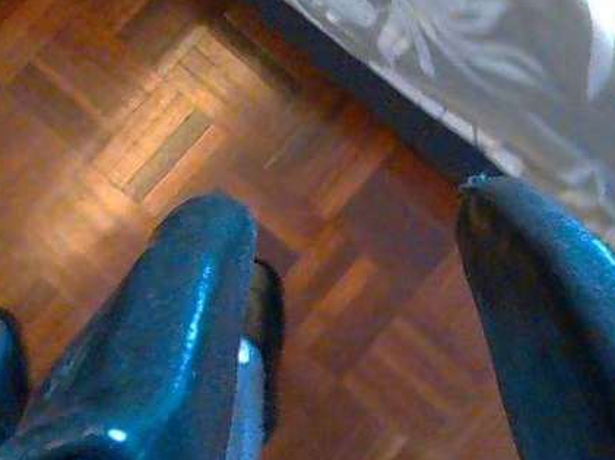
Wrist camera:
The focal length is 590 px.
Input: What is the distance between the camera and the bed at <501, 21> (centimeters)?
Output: 29.9 centimetres
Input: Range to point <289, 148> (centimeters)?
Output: 67.3 centimetres
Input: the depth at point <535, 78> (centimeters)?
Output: 32.3 centimetres
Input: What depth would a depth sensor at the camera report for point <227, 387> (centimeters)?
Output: 8.0 centimetres
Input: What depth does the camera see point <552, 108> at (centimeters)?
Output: 34.0 centimetres
